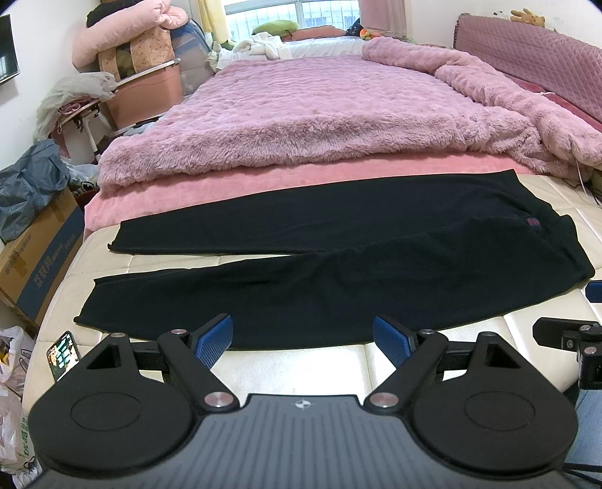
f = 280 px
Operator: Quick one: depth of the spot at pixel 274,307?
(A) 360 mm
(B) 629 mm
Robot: (A) 360 mm
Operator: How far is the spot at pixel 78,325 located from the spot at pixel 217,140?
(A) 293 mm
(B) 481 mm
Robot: (B) 481 mm
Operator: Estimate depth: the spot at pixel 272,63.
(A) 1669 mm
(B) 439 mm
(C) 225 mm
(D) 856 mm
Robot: (A) 1669 mm
